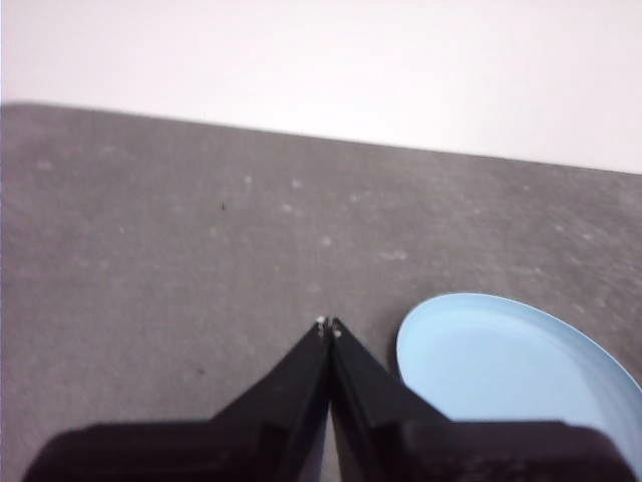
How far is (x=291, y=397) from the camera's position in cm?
8.7

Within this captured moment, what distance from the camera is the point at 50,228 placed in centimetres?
44.0

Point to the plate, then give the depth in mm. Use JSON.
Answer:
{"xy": [512, 367], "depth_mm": 390}

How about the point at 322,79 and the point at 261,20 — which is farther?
the point at 322,79

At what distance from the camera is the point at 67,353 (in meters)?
0.324

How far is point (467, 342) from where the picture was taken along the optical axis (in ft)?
1.325

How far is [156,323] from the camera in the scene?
36.3 centimetres

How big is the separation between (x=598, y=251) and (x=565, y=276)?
112 mm

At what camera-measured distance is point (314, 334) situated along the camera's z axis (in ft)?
0.387

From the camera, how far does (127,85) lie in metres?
0.699

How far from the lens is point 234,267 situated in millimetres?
441

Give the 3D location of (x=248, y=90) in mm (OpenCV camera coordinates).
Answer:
(-129, -242, 731)

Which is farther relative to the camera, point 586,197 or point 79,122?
point 586,197

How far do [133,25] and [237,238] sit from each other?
0.395 m

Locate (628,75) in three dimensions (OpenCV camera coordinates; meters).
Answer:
(0.537, -0.297, 0.817)

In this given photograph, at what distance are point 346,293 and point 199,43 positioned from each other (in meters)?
0.471

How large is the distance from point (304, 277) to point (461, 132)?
521mm

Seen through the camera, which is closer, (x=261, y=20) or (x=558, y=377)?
(x=558, y=377)
